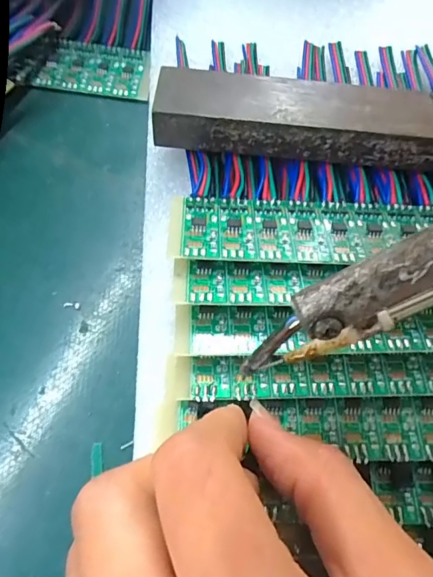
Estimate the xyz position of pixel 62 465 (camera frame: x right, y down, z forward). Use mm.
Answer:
(-50, 58, 146)

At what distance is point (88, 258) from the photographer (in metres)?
0.177

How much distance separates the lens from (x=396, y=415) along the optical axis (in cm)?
13.9

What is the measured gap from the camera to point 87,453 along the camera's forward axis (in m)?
0.148

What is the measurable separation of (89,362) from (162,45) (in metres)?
0.152

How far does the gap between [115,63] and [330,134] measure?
0.394 ft

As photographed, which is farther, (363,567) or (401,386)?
(401,386)

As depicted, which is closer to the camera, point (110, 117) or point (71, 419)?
point (71, 419)

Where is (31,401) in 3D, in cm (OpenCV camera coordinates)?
(-6.3, 3.9, 15.4)

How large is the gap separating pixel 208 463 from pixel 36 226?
0.132 meters

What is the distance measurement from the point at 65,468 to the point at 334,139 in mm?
147

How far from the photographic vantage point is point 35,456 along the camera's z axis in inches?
5.78

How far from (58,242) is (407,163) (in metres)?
0.140

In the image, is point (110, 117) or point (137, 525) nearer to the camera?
point (137, 525)

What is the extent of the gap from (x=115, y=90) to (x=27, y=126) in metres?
0.044

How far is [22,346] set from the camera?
16.1 cm

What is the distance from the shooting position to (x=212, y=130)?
0.542ft

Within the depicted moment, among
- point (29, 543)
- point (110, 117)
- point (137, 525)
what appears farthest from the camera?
point (110, 117)

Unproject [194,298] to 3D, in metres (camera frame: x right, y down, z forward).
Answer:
(-0.007, 0.003, 0.138)

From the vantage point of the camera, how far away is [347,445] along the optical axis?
134 mm

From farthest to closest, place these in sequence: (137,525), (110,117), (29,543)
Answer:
1. (110,117)
2. (29,543)
3. (137,525)

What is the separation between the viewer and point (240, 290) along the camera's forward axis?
141mm

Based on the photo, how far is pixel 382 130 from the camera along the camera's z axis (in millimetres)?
163
